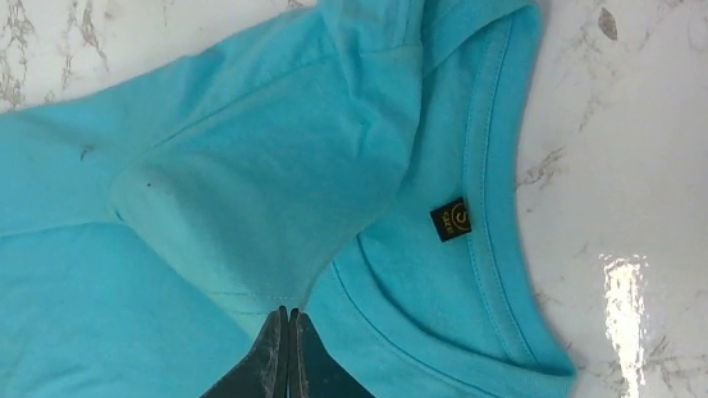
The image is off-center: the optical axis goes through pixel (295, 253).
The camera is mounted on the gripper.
Input: Where is the small black label located with respect to the camera? Answer as x, y, z in inches, with axes x right, y down, z forward.
Output: (2.8, -0.6, 9.2)
